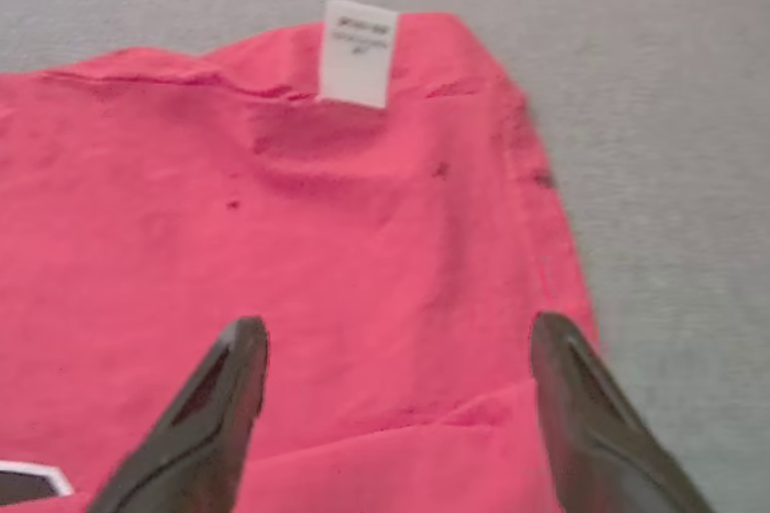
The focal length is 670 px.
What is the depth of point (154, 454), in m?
0.08
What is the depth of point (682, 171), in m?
0.24
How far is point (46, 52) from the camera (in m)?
0.29
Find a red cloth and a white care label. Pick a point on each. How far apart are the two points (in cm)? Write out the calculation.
Red cloth: at (26, 229), depth ≈ 21.1 cm
White care label: at (358, 46), depth ≈ 23.3 cm
Gap in the image plane ≈ 12.4 cm
Depth gap = 23.3 - 21.1 = 2.2 cm
Total distance = √(gap in the image plane² + depth gap²) = √(12.4² + 2.2²) = 12.6 cm
